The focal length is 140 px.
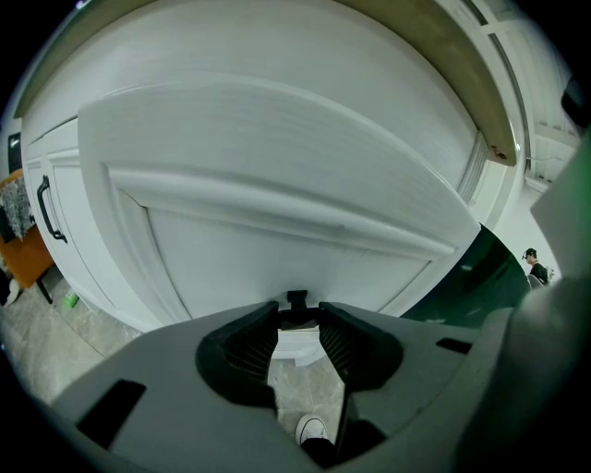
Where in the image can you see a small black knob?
(296,299)

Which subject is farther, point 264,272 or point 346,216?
point 264,272

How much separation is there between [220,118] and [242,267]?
80 millimetres

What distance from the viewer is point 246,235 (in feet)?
0.23

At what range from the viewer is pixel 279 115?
4.0 centimetres

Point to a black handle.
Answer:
[45,211]

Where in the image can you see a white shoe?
[313, 430]

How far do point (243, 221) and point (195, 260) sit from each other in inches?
1.98

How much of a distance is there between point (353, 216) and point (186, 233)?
92 mm

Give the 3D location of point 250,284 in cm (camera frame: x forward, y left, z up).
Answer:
(9.6, 3.3, -3.7)

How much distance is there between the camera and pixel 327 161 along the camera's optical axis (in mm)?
51

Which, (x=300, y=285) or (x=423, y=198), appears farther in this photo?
(x=300, y=285)

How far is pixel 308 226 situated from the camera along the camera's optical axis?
0.07 meters

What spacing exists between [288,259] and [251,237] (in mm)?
26

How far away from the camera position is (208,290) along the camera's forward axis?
98 mm

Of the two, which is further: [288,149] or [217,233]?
[217,233]

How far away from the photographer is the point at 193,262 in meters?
0.08

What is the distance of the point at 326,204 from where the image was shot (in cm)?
6.3

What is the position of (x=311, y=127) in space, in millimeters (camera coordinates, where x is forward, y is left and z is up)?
(43, -6, 39)

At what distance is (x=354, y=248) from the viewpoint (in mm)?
84
